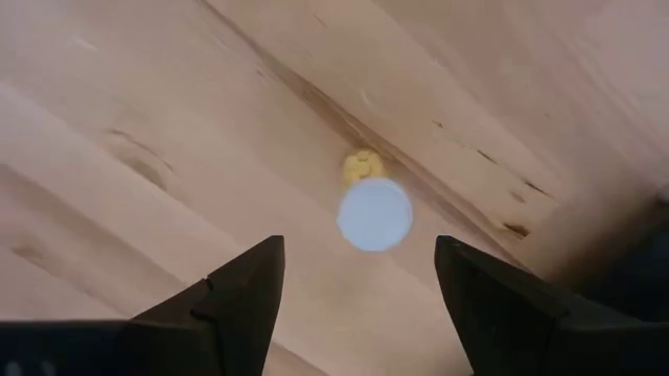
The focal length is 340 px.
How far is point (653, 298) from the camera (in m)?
0.17
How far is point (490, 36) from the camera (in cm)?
15.4
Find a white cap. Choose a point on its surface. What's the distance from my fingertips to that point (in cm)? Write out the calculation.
Where the fingertips would meet: at (363, 249), depth: about 10.9 cm
White cap: at (374, 218), depth: about 11.7 cm
Forward = object depth - fingertip depth = 11.7 - 10.9 = 0.8 cm
Right of the fingertips: about 0.5 cm
Down from the fingertips: about -0.9 cm
Straight-line distance = sqrt(forward^2 + right^2 + down^2) = sqrt(0.8^2 + 0.5^2 + (-0.9)^2) = 1.3 cm
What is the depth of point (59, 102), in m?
0.17
